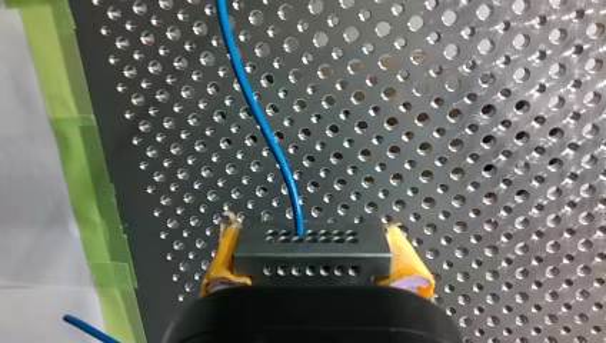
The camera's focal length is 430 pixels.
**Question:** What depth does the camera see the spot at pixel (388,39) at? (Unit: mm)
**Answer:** The distance from the camera to the spot at pixel (388,39) is 273 mm.

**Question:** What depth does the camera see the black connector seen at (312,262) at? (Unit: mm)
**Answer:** The distance from the camera to the black connector seen at (312,262) is 108 mm.

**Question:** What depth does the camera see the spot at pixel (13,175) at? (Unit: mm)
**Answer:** The distance from the camera to the spot at pixel (13,175) is 371 mm.

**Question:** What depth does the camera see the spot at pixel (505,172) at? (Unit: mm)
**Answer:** The distance from the camera to the spot at pixel (505,172) is 288 mm.

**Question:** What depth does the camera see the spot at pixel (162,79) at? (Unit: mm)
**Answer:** The distance from the camera to the spot at pixel (162,79) is 310 mm.

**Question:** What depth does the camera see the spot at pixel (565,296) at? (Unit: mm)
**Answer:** The distance from the camera to the spot at pixel (565,296) is 311 mm.

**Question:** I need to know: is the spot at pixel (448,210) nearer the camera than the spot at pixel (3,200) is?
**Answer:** yes

